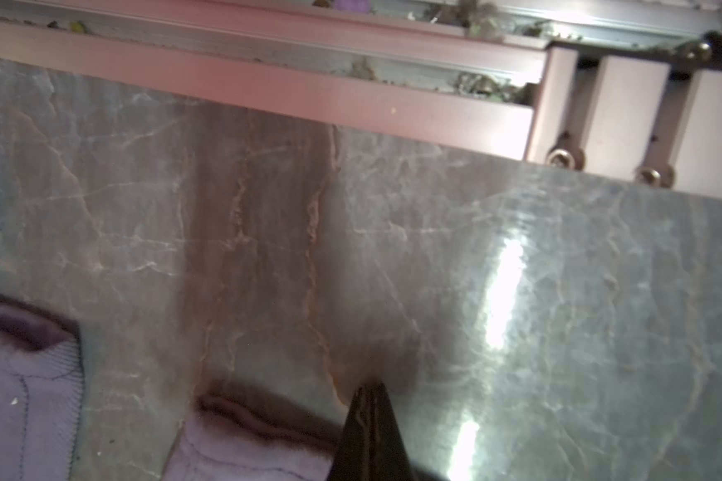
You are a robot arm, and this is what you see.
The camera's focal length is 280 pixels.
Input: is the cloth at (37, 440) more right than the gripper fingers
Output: No.
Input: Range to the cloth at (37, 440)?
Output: I'd estimate 4 inches.
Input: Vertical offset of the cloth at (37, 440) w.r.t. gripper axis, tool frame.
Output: Offset is 1 inch down.
